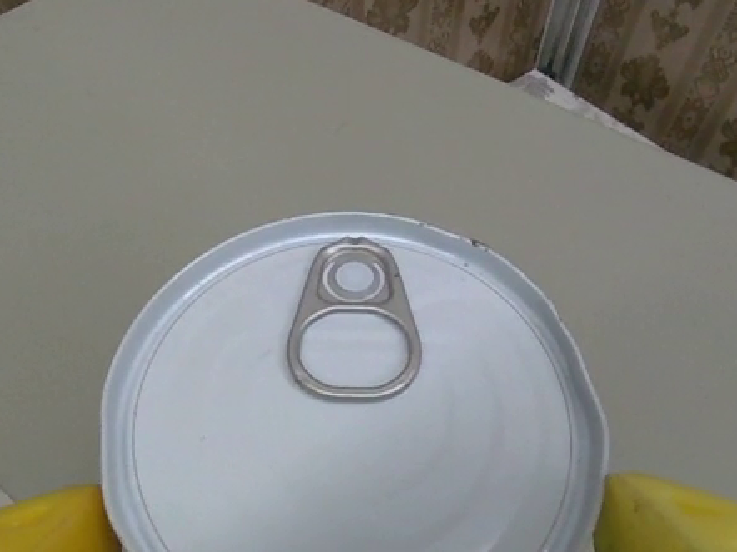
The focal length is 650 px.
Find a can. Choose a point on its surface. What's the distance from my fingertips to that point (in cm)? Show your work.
Where the fingertips would meet: pixel (356, 512), depth ≈ 9.4 cm
Can: pixel (355, 441), depth ≈ 9.2 cm
Ahead = object depth - fingertip depth = 9.2 - 9.4 = -0.2 cm
Right of the fingertips ≈ 0.0 cm
Down from the fingertips ≈ -1.1 cm
Total distance = sqrt(ahead^2 + right^2 + down^2) = sqrt((-0.2)^2 + 0.0^2 + (-1.1)^2) = 1.1 cm
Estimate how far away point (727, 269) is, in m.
0.194
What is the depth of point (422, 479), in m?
0.089
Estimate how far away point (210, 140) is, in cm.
22.5
